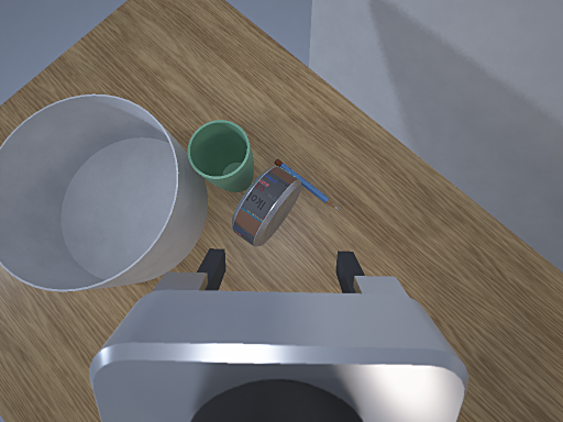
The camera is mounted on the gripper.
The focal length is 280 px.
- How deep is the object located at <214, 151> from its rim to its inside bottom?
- 8.2 cm
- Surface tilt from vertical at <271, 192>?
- 79 degrees
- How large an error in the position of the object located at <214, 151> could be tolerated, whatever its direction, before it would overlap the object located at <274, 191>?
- 1.5 cm
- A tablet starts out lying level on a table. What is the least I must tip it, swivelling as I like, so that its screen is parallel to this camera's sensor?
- 12 degrees
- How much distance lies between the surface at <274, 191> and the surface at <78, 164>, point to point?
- 27.5 cm
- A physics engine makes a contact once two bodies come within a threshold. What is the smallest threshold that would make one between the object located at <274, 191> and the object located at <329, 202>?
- 2.0 cm
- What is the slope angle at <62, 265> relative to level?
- 88 degrees
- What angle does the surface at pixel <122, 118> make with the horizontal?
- 89 degrees
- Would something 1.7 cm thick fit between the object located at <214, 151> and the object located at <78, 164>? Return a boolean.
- false
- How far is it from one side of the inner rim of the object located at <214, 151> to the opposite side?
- 5.6 cm
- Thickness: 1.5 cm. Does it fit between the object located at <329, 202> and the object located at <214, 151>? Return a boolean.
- true
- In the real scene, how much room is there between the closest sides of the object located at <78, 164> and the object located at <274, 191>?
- 4.5 cm
